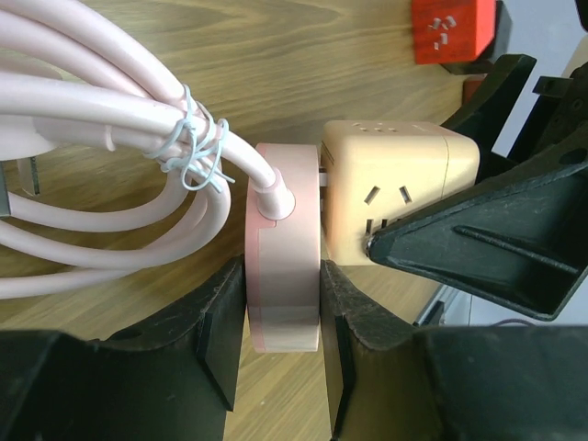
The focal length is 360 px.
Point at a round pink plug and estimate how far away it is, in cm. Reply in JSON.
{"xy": [283, 248], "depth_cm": 13.2}
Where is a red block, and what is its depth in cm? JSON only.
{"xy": [446, 27], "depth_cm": 32.6}
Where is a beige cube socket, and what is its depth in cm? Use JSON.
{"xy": [395, 194], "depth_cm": 14.1}
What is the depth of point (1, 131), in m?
0.08
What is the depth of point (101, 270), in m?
0.14
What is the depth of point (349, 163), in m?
0.14
